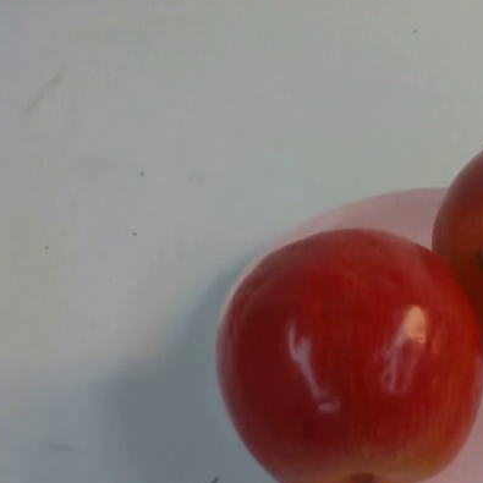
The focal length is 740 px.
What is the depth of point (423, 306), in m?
0.198
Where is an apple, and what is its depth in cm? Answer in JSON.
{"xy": [351, 345], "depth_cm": 19.3}
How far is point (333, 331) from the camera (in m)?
0.194
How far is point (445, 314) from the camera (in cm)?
20.0
